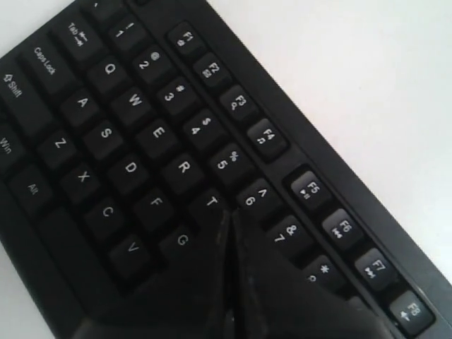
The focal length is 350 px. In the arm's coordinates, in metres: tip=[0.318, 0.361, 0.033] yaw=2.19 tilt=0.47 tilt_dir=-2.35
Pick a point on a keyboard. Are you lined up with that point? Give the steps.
Keyboard: at (143, 121)
Going straight down, the gripper lands at: (232, 243)
Error right in the picture: about -0.040 m
Error up in the picture: about 0.052 m
Picture right, in the arm's axes = (cos(yaw), sin(yaw)) = (cos(2.19), sin(2.19)) = (-0.580, 0.814)
Picture up, in the arm's axes = (-sin(yaw), cos(yaw)) = (-0.814, -0.580)
Move = error right * picture right + error up * picture up = -0.040 * (-0.580, 0.814) + 0.052 * (-0.814, -0.580) = (-0.019, -0.063) m
Target = tip + move = (0.318, 0.361) + (-0.019, -0.063) = (0.299, 0.298) m
Length of the move = sqrt((-0.019)^2 + (-0.063)^2) = 0.066 m
Lined up (within 0.02 m)? 0.066 >= 0.02, so no
